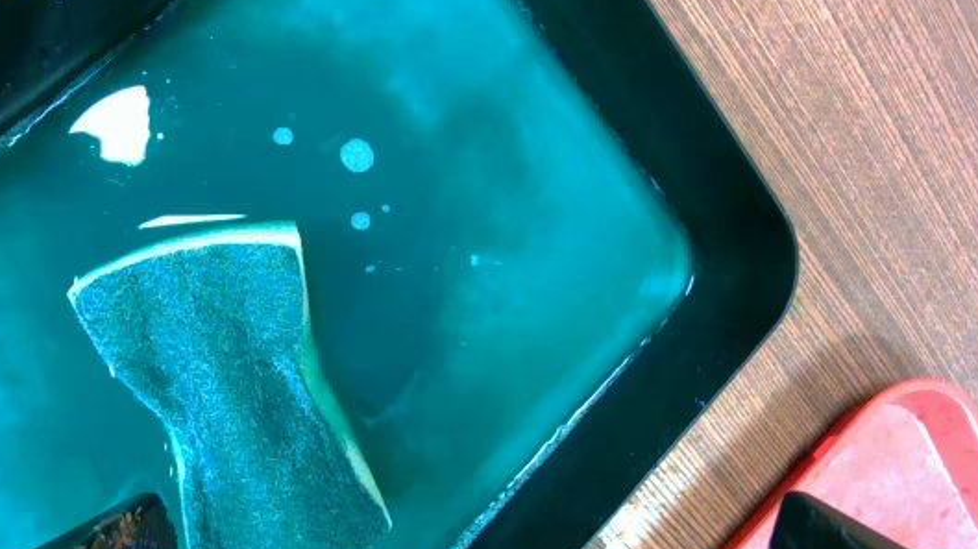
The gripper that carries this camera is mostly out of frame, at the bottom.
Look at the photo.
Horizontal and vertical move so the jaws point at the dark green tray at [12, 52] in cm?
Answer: left: 10.1 centimeters; up: 6.6 centimeters
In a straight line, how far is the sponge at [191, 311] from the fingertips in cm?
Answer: 8.6 centimeters
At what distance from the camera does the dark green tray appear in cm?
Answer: 13.0 centimeters
